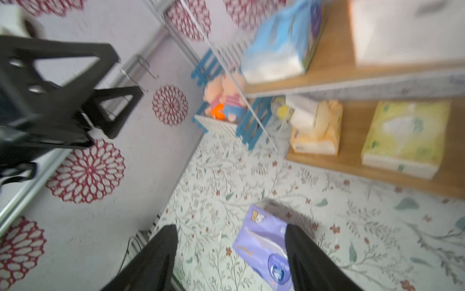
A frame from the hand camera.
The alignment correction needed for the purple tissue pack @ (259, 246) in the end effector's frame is 6 cm right and 24 cm down.
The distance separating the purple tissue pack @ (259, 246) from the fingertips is 29 cm.
